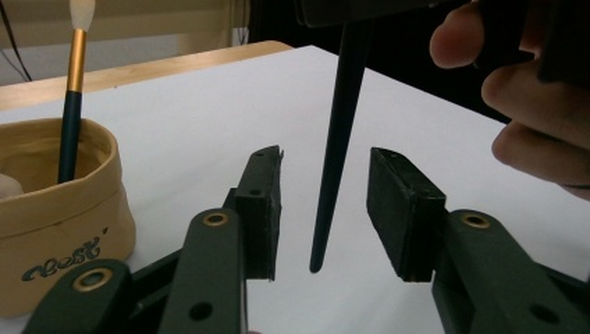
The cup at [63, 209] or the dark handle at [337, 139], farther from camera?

The cup

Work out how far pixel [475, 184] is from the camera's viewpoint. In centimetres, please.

32.4cm

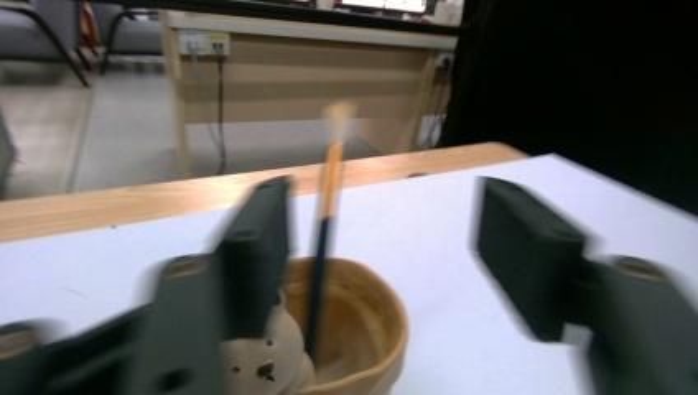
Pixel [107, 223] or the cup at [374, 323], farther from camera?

Pixel [107, 223]

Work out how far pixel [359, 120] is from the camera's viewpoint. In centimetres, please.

181.0cm

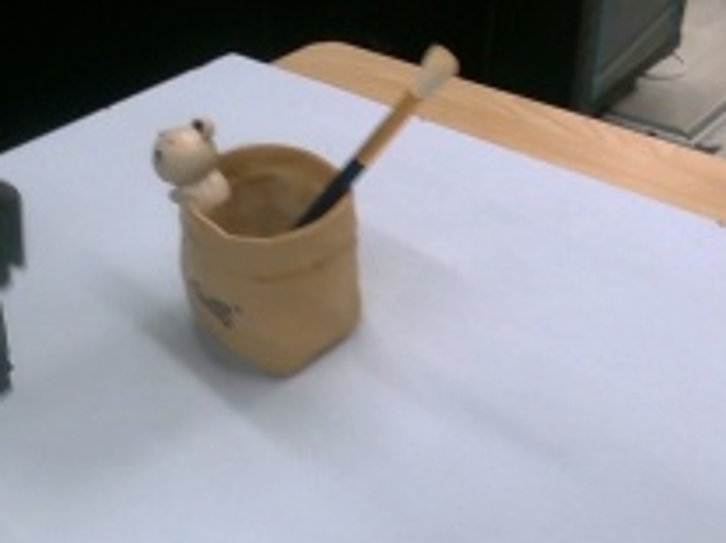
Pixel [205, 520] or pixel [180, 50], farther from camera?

Pixel [180, 50]

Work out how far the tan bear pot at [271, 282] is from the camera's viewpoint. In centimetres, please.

30.2cm

